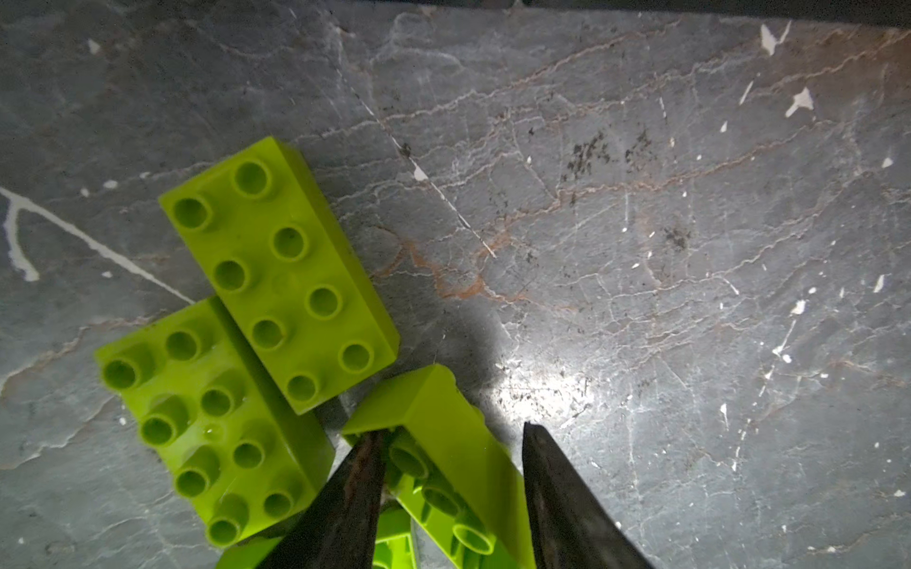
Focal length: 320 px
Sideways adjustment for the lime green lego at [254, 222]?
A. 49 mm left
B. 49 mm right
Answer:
A
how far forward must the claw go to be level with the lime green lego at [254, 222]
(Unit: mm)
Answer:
16 mm
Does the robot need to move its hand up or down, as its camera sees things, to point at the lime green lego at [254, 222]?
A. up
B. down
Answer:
A
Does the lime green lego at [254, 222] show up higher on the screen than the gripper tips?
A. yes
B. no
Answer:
A
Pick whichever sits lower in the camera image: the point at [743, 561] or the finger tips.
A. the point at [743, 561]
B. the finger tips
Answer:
A
